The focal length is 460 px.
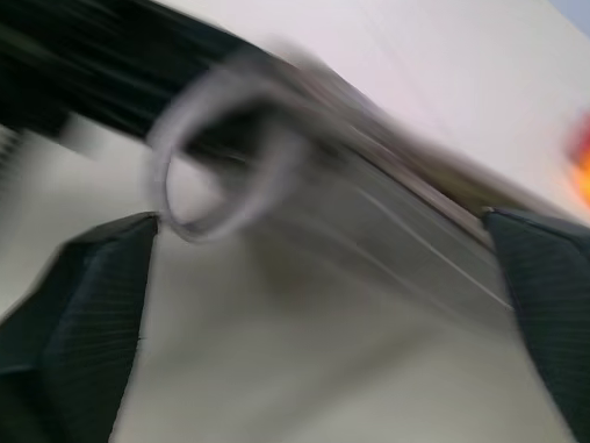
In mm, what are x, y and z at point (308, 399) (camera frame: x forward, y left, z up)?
(179, -5, -68)

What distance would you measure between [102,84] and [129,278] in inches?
1.82

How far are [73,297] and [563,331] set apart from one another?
0.076 metres

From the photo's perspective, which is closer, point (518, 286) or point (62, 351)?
point (62, 351)

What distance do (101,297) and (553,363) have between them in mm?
75

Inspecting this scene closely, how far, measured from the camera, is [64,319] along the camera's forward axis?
60 millimetres

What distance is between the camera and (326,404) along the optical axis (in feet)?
0.595

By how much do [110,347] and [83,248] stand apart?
0.016 m

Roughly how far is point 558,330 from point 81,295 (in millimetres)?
75

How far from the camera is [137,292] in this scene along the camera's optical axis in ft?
0.280

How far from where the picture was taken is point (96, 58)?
96mm

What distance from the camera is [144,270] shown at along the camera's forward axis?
0.090 metres

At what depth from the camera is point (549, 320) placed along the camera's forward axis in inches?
3.15

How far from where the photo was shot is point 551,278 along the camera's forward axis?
79 mm

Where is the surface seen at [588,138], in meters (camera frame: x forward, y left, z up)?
(0.386, -0.244, 0.069)

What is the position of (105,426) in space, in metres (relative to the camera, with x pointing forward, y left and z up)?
(0.071, 0.030, -0.032)

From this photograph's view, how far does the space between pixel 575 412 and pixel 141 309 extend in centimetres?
7.6

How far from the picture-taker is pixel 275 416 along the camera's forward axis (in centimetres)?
16.7

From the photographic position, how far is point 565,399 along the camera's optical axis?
7.6cm
